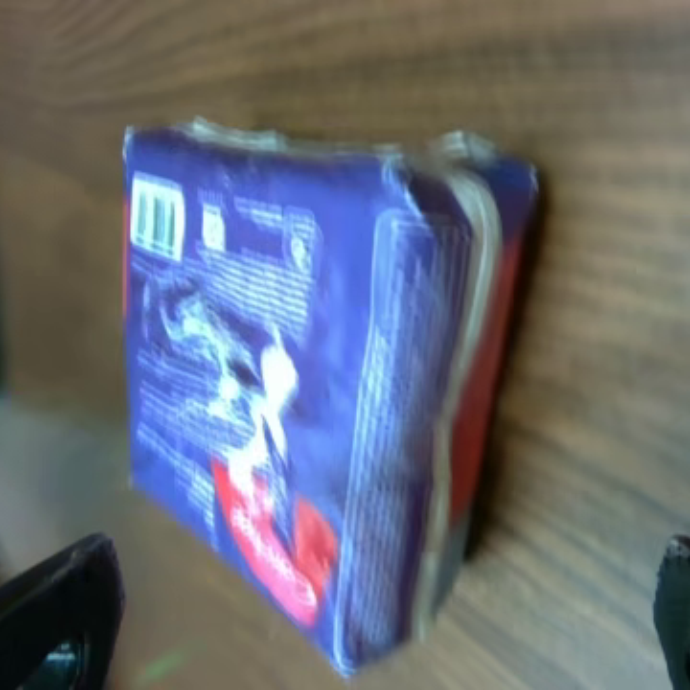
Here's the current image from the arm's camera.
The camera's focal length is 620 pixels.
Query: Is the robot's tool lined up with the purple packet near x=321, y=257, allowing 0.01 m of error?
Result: no
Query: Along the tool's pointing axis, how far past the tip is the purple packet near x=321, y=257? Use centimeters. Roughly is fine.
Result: around 6 cm
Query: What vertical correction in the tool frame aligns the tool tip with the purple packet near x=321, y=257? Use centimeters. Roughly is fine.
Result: 3 cm up
